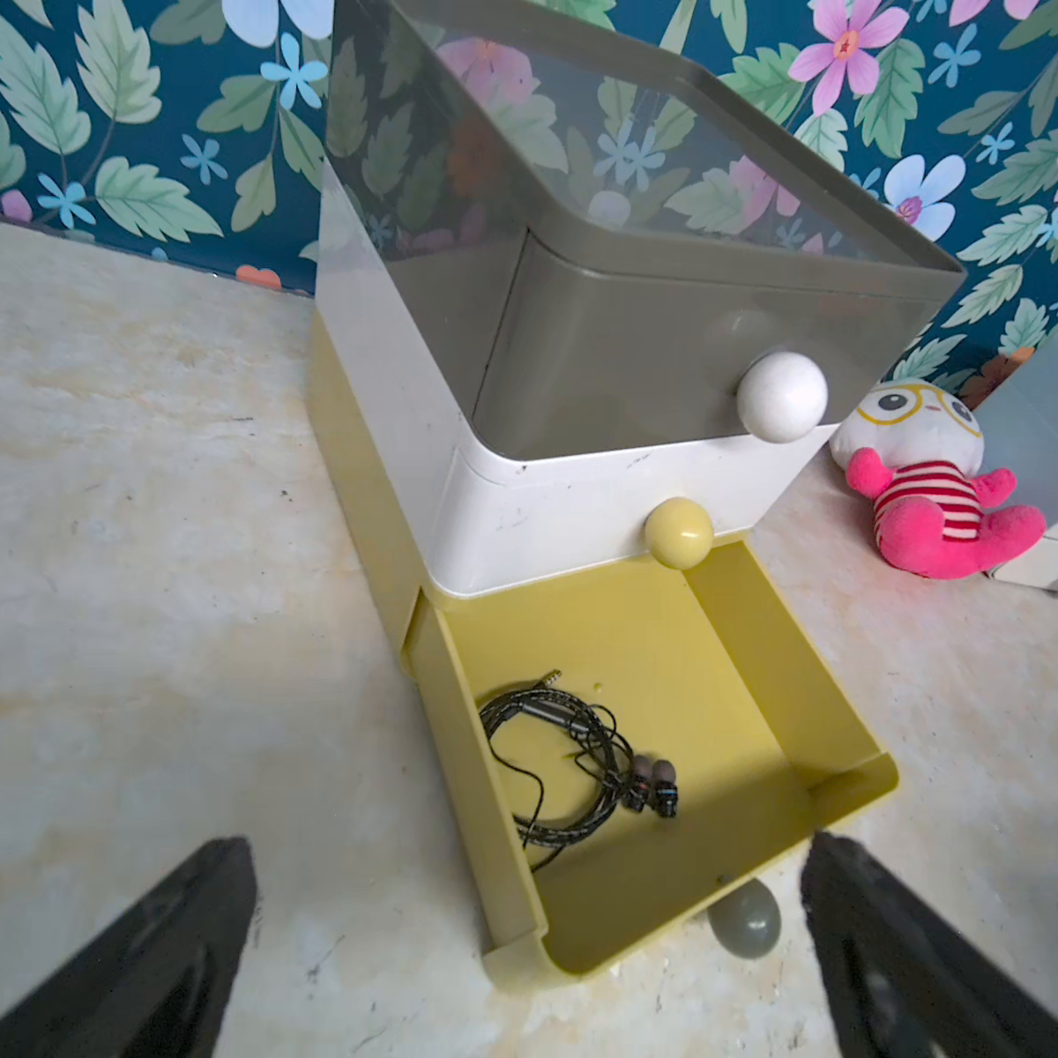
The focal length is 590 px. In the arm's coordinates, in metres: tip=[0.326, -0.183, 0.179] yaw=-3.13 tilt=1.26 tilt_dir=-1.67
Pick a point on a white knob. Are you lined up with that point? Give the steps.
White knob: at (782, 387)
Going straight down, the gripper lands at: (382, 1021)
Offset right in the image ≈ 0.076 m
Offset up in the image ≈ 0.134 m
Image right, in the arm's axes = (cos(yaw), sin(yaw)) = (cos(-3.13), sin(-3.13)) = (-1.000, -0.012)
Image up, in the arm's axes = (-sin(yaw), cos(yaw)) = (0.012, -1.000)
Move = offset right * image right + offset up * image up = 0.076 * (-1.000, -0.012) + 0.134 * (0.012, -1.000) = (-0.074, -0.135) m
Target = tip + move = (0.326, -0.183) + (-0.074, -0.135) = (0.252, -0.318) m
Length of the move = sqrt((-0.074)^2 + (-0.135)^2) = 0.154 m
Lined up (within 0.02 m)? 0.154 >= 0.02, so no
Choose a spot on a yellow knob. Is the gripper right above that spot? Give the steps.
Yellow knob: at (676, 526)
Going straight down, the gripper lands at: (382, 1021)
Offset right in the image ≈ 0.076 m
Offset up in the image ≈ 0.141 m
Image right, in the arm's axes = (cos(yaw), sin(yaw)) = (cos(-3.13), sin(-3.13)) = (-1.000, -0.012)
Image up, in the arm's axes = (-sin(yaw), cos(yaw)) = (0.012, -1.000)
Move = offset right * image right + offset up * image up = 0.076 * (-1.000, -0.012) + 0.141 * (0.012, -1.000) = (-0.074, -0.142) m
Target = tip + move = (0.326, -0.183) + (-0.074, -0.142) = (0.252, -0.325) m
Length of the move = sqrt((-0.074)^2 + (-0.142)^2) = 0.160 m
Lined up (within 0.02 m)? 0.160 >= 0.02, so no
